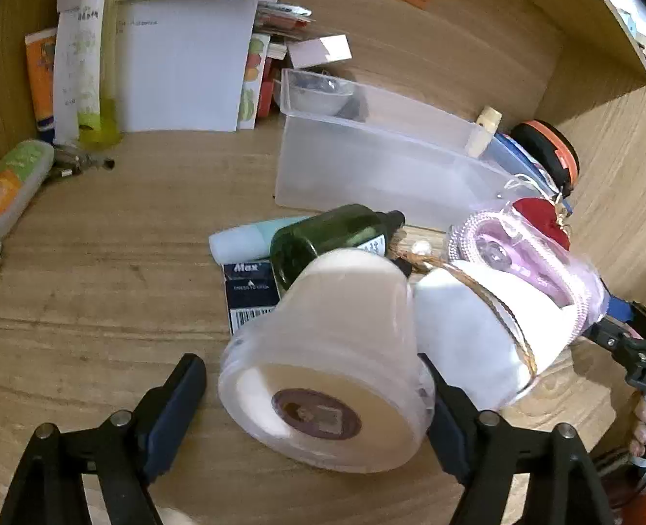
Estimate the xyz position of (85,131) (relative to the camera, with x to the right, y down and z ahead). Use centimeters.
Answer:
(-22.1, -12.9, 19.6)

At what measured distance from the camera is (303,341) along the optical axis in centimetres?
7.0

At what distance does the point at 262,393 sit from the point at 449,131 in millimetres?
367

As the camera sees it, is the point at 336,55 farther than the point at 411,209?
Yes

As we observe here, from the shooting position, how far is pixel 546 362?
114mm

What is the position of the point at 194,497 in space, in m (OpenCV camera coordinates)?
(-0.047, 0.088, 0.078)

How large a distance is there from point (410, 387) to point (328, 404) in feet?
0.071

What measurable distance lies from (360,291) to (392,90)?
425mm

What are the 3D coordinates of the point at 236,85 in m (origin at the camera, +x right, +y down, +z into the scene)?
(-0.083, -0.179, 0.252)

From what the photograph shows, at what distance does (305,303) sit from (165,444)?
0.200ft

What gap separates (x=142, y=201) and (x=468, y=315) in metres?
0.214

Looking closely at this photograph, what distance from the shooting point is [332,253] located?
11.4 cm

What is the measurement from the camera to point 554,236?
18.6 centimetres

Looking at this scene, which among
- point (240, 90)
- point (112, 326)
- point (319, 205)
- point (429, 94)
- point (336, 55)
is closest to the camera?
point (112, 326)

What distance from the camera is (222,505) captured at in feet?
0.259

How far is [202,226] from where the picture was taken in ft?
0.583

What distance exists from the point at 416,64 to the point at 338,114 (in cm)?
20.4

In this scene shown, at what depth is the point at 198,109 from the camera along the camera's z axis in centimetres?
25.9

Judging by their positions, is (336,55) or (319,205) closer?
(319,205)

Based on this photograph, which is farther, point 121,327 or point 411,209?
point 411,209

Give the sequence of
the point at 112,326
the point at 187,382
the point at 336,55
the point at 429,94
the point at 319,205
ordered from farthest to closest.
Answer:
the point at 429,94 → the point at 336,55 → the point at 319,205 → the point at 112,326 → the point at 187,382

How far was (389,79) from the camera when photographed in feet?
1.273

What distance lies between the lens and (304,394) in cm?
7.2
